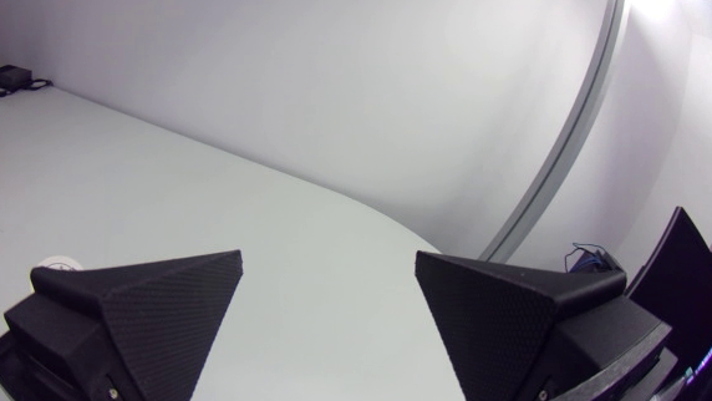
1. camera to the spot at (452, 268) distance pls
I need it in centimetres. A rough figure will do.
Approx. 9 centimetres
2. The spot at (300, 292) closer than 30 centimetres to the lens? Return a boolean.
False
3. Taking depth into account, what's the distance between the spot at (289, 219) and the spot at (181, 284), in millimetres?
Approx. 526 millimetres
